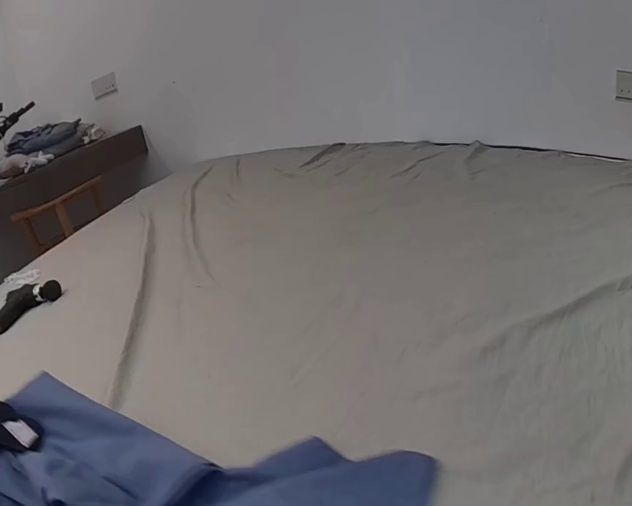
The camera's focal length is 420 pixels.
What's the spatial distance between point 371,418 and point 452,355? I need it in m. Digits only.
0.124
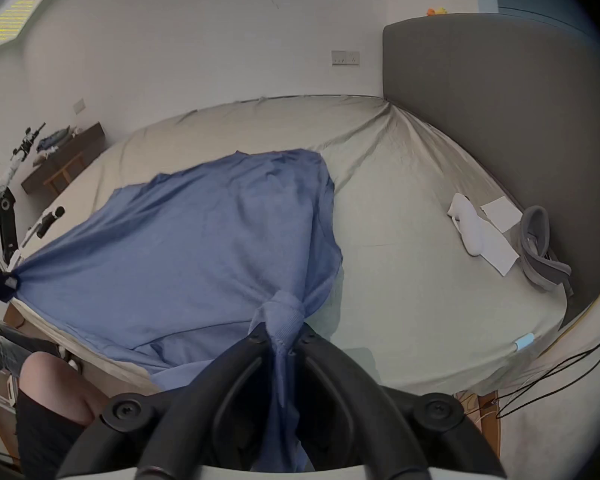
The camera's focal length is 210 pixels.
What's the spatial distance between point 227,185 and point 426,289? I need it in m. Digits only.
0.392
